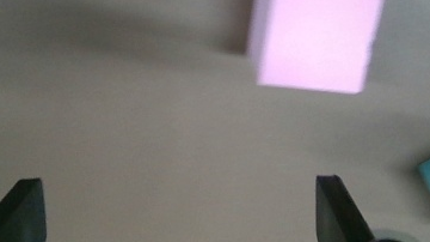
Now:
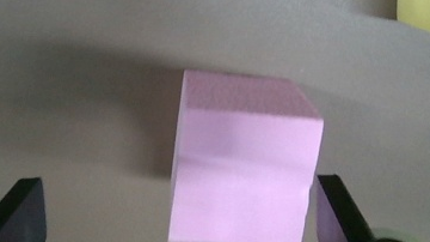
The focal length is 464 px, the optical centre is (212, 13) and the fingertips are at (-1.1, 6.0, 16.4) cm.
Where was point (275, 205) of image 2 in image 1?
[342, 57]
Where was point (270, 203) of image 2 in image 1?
[340, 55]
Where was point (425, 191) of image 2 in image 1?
out of view
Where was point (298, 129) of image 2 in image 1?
out of view
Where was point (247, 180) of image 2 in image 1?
[322, 36]
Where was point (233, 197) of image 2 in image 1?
[311, 49]
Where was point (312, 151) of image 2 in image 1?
[373, 13]
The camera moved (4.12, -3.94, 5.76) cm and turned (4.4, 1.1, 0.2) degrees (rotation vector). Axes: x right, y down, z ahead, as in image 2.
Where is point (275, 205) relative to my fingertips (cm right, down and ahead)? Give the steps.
In image 1: (342, 57)
Lens distortion: small
With the camera's turn undone = (342, 57) rotated by (-4.4, -1.1, -0.2) degrees = (334, 93)
Shift in y = 93 - 205 = -112 px
Pixels from centre = 93 - 13 = 80 px
Depth = (focal length * move down - pixels from centre * move ahead) / shift = (464 * (-3.94) - 80 * 5.76) / (-112) = (-1828.16 - 460.8) / (-112) = -2288.96 / (-112) = 20.4 cm
Right of the camera = (x - centre x) * depth / focal length = (275 - 212) * 20.4 / 464 = 2.8 cm
Down from the camera = (y - centre y) * depth / focal length = (205 - 13) * 20.4 / 464 = 8.4 cm
From the fingertips = (right, down, depth) - fingertips = (2.8, 8.4, 20.4) - (-1.1, 6.0, 16.4) = (3.9, 2.4, 4.0) cm
Would the fingertips close on that exact spot? no
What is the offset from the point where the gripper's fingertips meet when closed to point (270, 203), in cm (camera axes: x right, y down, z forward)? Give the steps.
In image 1: (340, 55)
Lens distortion: small
With the camera's turn undone = (340, 55) rotated by (-4.4, -1.1, -0.2) degrees = (332, 91)
Shift in y = 91 - 203 = -112 px
Pixels from centre = 91 - 13 = 78 px
Depth = (focal length * move down - pixels from centre * move ahead) / shift = (464 * (-3.94) - 78 * 5.76) / (-112) = (-1828.16 - 449.28) / (-112) = -2277.44 / (-112) = 20.3 cm
Right of the camera = (x - centre x) * depth / focal length = (270 - 212) * 20.3 / 464 = 2.5 cm
Down from the camera = (y - centre y) * depth / focal length = (203 - 13) * 20.3 / 464 = 8.3 cm
From the fingertips = (right, down, depth) - fingertips = (2.5, 8.3, 20.3) - (-1.1, 6.0, 16.4) = (3.6, 2.3, 3.9) cm
Would the fingertips close on that exact spot? no
